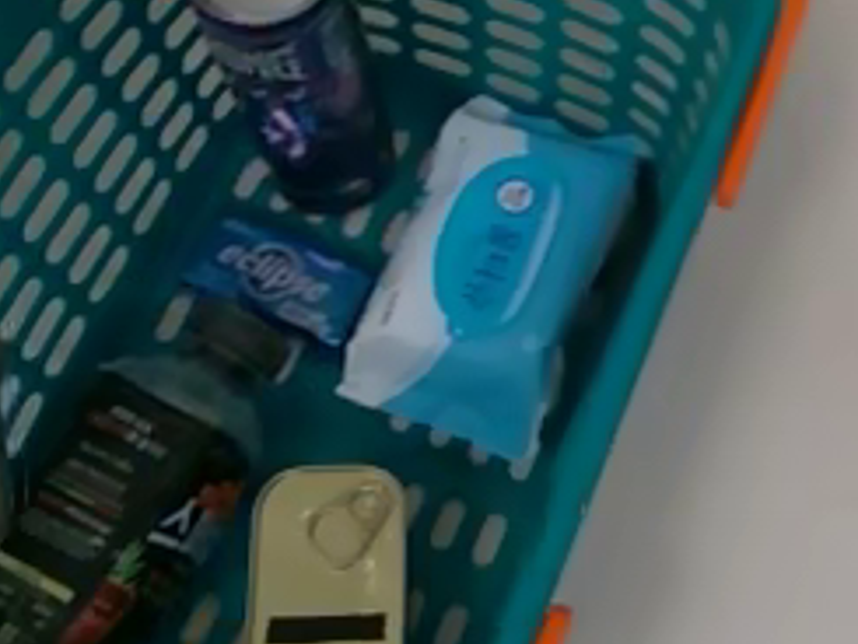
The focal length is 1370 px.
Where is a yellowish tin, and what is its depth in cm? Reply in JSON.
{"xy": [330, 607], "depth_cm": 49.1}
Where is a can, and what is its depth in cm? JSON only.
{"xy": [295, 64], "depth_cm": 49.1}
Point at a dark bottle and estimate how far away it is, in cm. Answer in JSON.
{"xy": [120, 509], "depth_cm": 48.6}
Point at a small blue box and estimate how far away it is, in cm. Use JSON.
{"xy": [288, 274], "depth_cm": 57.3}
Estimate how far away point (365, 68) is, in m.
0.532
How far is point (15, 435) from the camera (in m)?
0.529
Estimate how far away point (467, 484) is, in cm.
55.5
